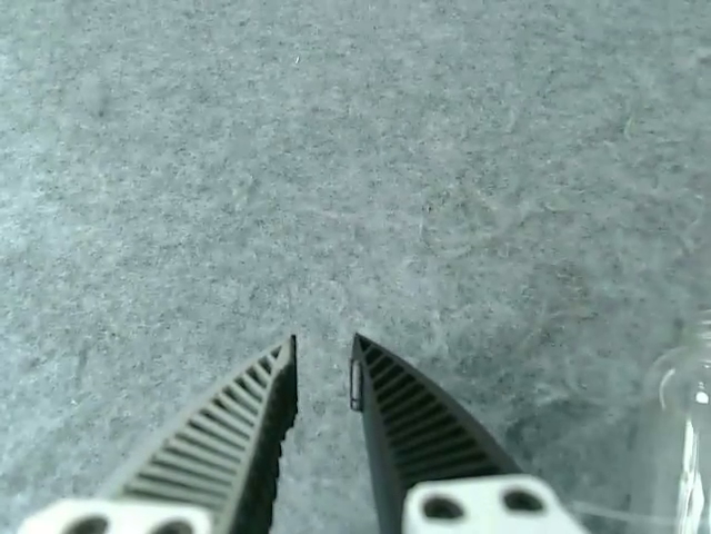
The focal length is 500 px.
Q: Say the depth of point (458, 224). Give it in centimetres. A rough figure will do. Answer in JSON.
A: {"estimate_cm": 21}
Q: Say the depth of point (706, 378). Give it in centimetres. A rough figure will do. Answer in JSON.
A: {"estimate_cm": 18}
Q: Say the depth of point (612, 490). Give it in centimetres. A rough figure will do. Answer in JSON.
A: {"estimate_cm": 17}
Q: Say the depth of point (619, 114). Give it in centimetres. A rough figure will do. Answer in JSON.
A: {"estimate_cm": 22}
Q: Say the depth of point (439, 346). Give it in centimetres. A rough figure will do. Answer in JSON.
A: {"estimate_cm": 19}
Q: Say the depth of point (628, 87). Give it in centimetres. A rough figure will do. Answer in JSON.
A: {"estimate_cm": 23}
